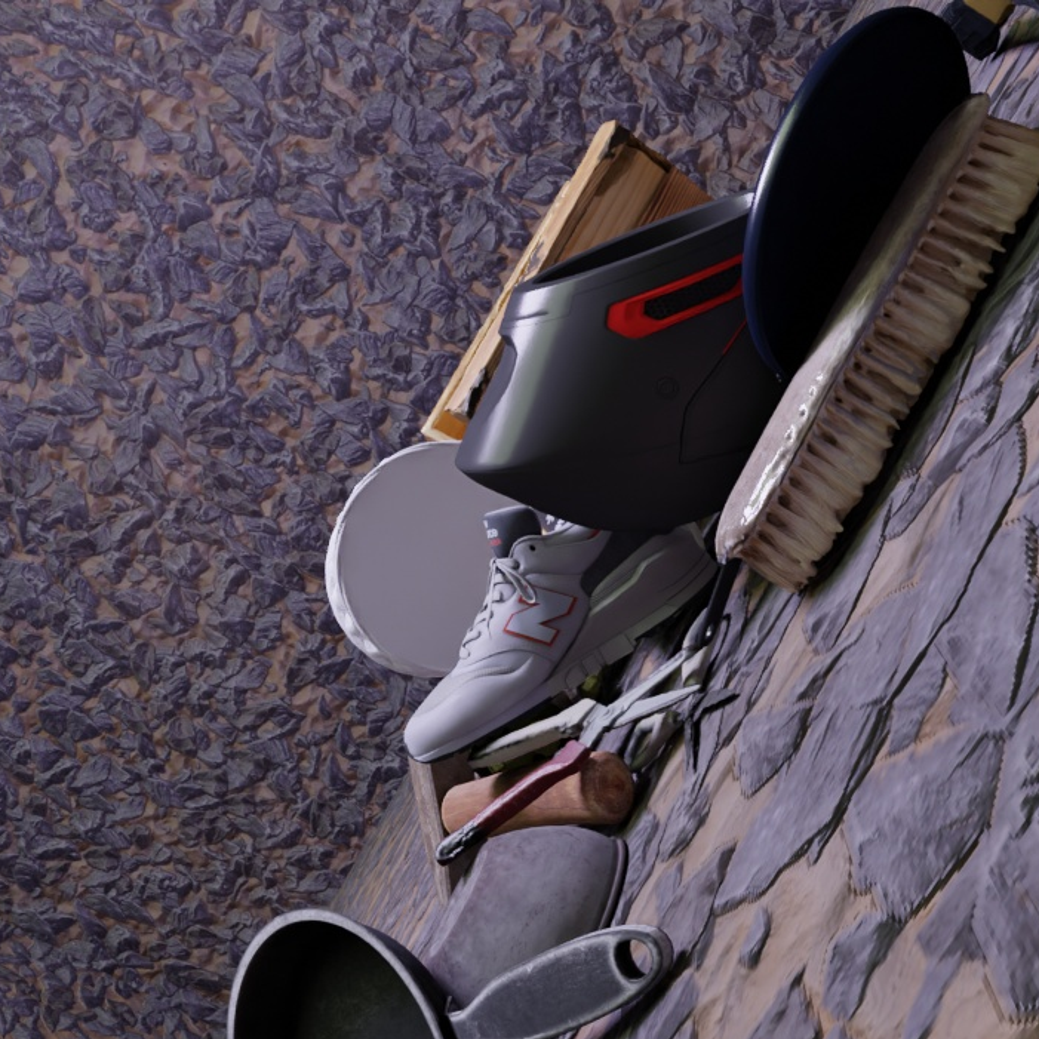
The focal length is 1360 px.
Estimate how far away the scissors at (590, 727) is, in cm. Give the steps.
Edge pixels: (438, 863), (706, 647)
True span parallel to the image plane ≈ 20.3 cm
Apparent span = √((706 − 438)² + (863 − 647)²) = 344 px
Distance from the camera = focal length × true span / apparent span = 1360 × 20.3 / 344 = 80.3 cm
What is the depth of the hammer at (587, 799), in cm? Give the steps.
Edge pixels: (418, 835), (625, 765)
True span parallel to the image plane ≈ 14.6 cm
Apparent span = √((625 − 418)² + (835 − 765)²) = 219 px
Distance from the camera = focal length × true span / apparent span = 1360 × 14.6 / 219 = 90.7 cm
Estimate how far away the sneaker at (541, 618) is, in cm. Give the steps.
Edge pixels: (403, 736), (715, 565)
True span parallel to the image plane ≈ 23.5 cm
Apparent span = √((715 − 403)² + (736 − 565)²) = 356 px
Distance from the camera = focal length × true span / apparent span = 1360 × 23.5 / 356 = 89.8 cm
